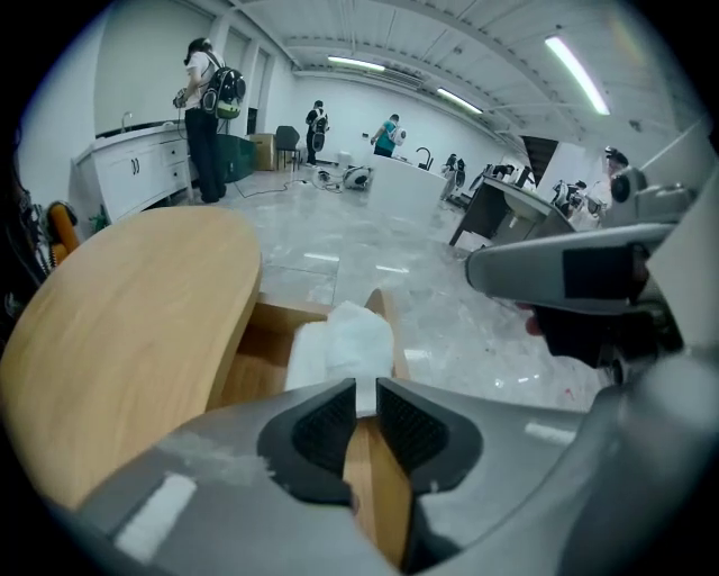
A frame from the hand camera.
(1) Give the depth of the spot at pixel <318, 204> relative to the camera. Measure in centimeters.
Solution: The spot at pixel <318, 204> sits about 145 centimeters away.
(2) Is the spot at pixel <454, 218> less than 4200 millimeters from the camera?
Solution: Yes.
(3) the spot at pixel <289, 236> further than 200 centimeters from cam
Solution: No.
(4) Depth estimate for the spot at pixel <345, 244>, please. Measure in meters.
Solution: Somewhere near 1.04 meters.
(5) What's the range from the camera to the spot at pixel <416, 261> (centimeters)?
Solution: Depth: 111 centimeters.
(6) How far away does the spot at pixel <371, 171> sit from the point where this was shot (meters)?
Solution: The camera is 1.93 meters from the spot at pixel <371, 171>.
